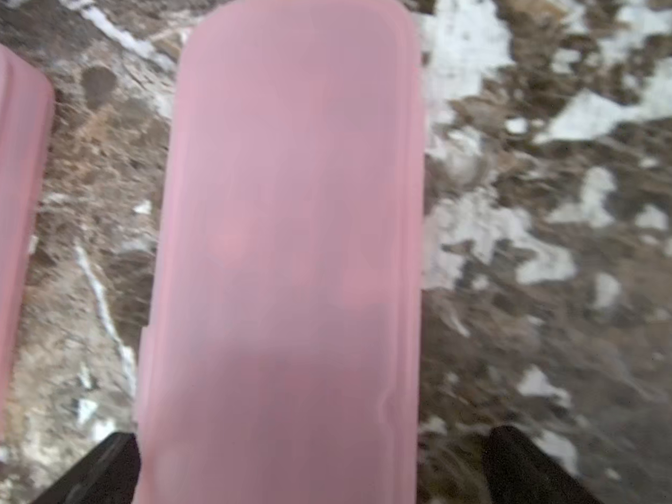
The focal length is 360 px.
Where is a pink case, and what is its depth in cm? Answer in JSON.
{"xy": [279, 362], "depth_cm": 9.9}
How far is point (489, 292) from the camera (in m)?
0.103
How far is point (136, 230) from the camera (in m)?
0.128
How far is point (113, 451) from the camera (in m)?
0.088
